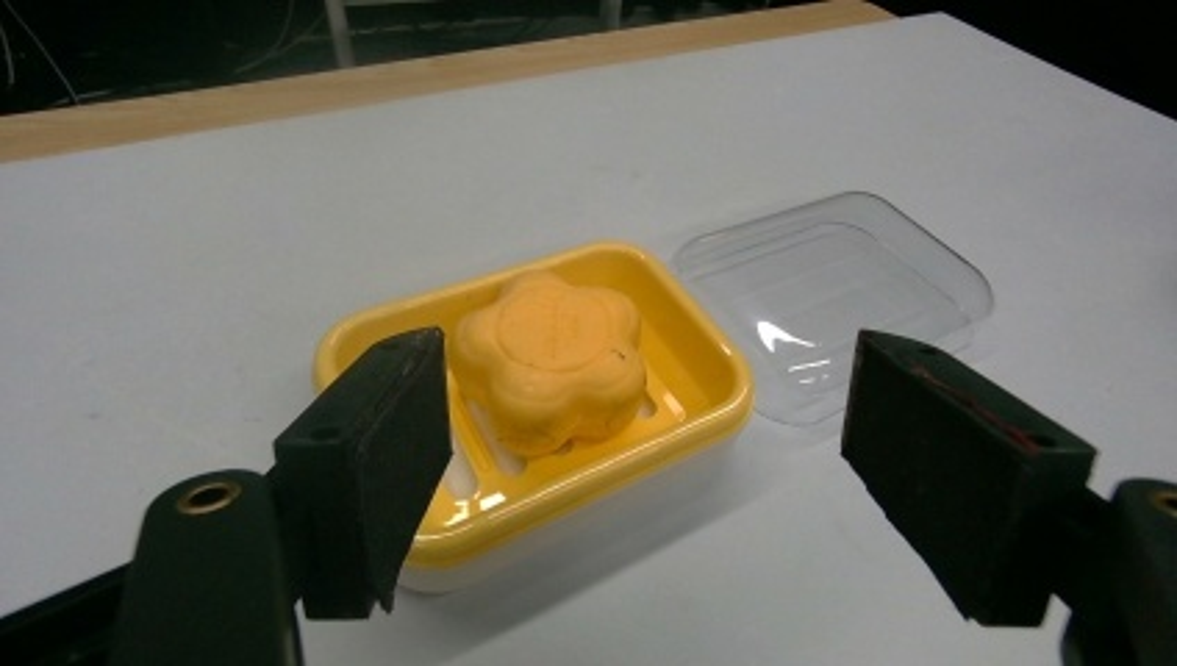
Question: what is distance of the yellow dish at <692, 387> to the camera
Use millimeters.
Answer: 220 mm

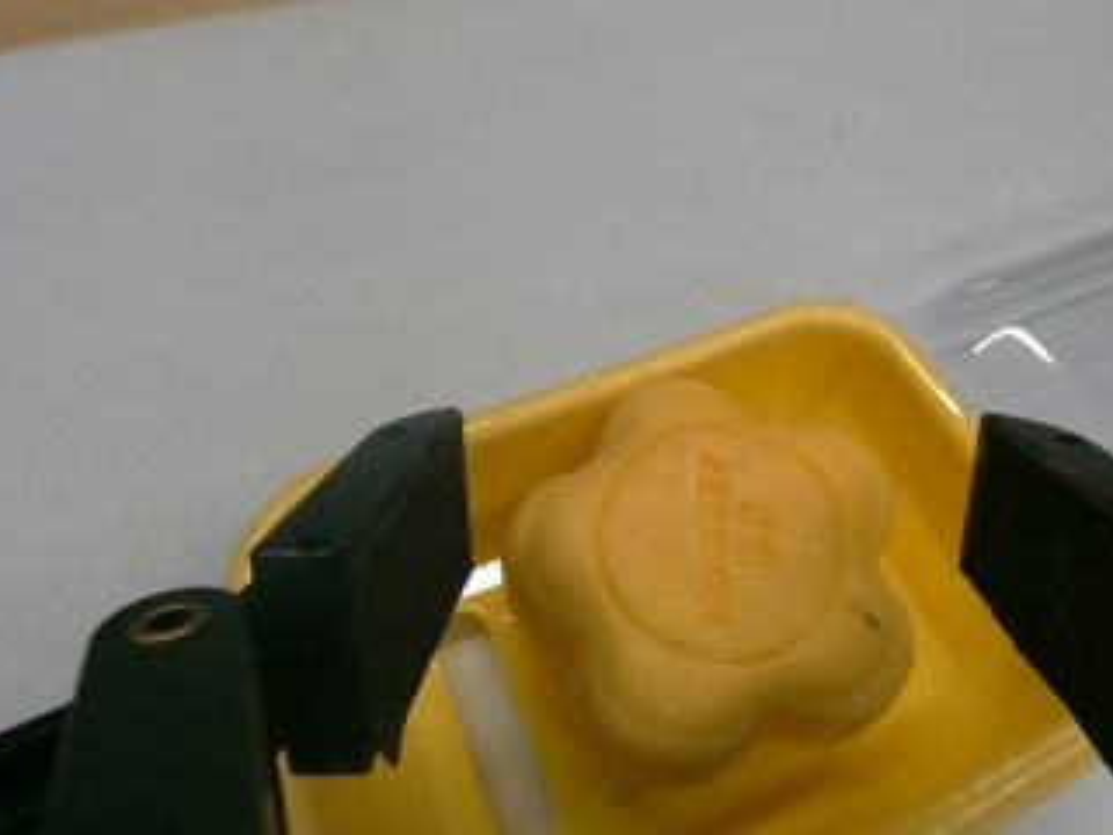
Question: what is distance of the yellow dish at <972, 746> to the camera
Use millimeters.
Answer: 118 mm

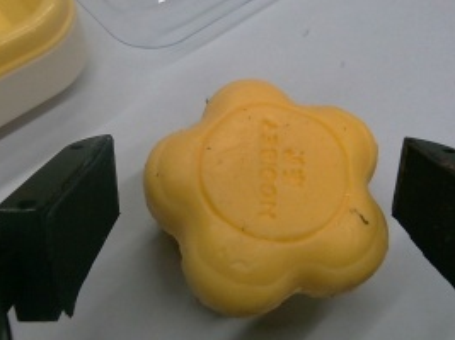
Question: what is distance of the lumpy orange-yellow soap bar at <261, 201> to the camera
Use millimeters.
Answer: 86 mm

